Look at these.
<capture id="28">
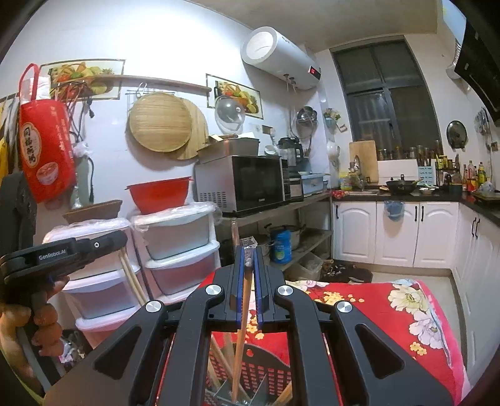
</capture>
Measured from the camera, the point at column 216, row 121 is 121.7cm away.
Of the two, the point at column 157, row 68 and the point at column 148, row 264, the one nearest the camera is the point at column 148, row 264.
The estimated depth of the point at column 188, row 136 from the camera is 102.4cm.
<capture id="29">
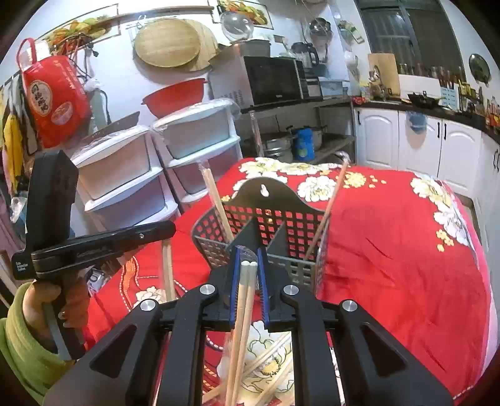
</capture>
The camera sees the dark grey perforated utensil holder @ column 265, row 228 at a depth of 28.3cm.
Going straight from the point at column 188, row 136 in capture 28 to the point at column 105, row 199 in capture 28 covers 57.7cm.
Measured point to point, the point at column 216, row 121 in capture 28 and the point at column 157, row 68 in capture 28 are 55.3cm apart.
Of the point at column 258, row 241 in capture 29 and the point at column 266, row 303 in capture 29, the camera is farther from the point at column 258, row 241 in capture 29.
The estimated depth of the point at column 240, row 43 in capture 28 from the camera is 135.0cm.
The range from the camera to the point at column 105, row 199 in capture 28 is 73.9cm.
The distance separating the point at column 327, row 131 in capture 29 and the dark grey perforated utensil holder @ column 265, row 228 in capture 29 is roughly 176.6cm.
